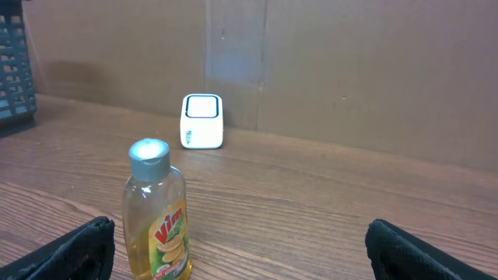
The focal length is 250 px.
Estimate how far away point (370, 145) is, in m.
0.589
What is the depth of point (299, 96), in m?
0.595
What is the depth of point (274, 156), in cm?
53.8
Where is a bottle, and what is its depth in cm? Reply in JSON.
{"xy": [154, 210], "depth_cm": 21.3}
